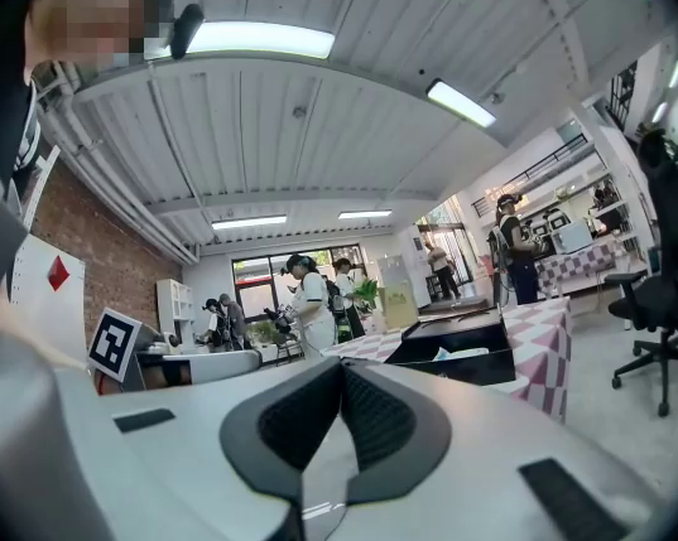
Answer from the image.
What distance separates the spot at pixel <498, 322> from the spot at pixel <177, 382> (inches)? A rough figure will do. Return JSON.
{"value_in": 21}

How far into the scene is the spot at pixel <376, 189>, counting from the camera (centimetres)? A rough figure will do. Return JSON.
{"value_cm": 352}

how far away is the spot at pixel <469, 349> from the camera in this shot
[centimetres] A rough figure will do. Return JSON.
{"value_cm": 36}

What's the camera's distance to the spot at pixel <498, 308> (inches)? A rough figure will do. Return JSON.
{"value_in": 16}

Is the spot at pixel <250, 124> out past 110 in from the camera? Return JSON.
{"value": false}

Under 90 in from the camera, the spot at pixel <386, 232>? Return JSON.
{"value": false}

